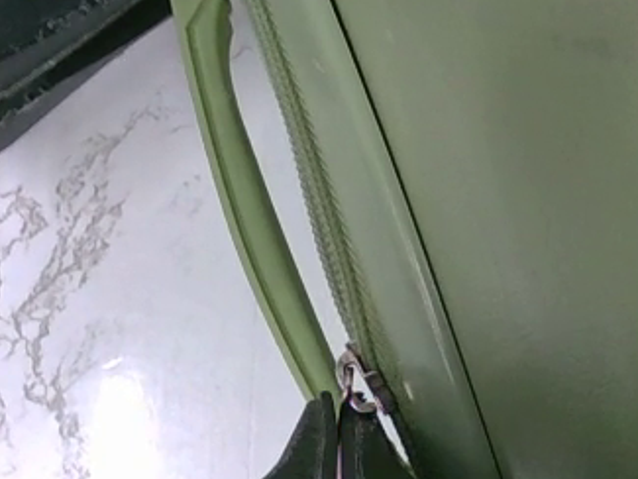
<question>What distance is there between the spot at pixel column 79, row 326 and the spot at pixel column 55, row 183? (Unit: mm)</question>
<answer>Around 49 millimeters, point to point.</answer>
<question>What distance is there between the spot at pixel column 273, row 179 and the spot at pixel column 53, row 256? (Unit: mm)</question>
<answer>Around 78 millimeters, point to point.</answer>
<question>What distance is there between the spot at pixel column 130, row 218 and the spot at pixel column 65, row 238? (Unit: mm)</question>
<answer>Around 23 millimeters, point to point.</answer>
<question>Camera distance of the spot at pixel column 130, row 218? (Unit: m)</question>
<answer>Its depth is about 0.263 meters.</answer>
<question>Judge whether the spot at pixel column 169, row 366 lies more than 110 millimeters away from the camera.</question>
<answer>Yes.</answer>
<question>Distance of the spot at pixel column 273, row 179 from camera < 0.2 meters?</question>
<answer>No.</answer>
